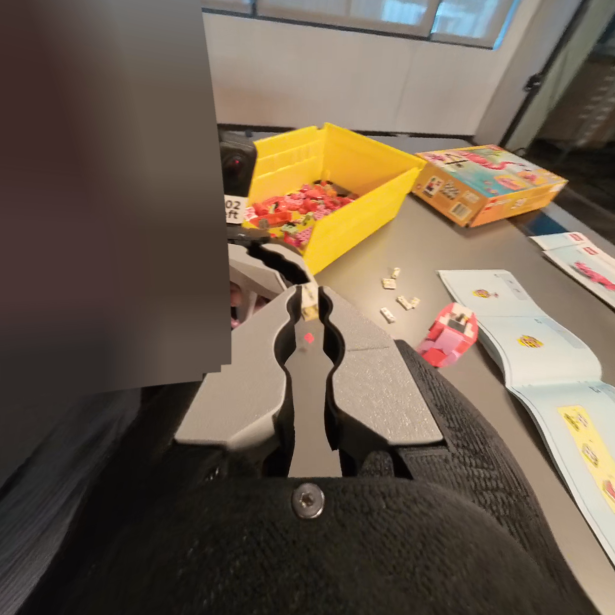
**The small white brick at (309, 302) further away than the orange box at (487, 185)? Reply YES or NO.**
NO.

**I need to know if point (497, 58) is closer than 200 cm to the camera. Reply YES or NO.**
NO.

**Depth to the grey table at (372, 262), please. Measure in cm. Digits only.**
42.4

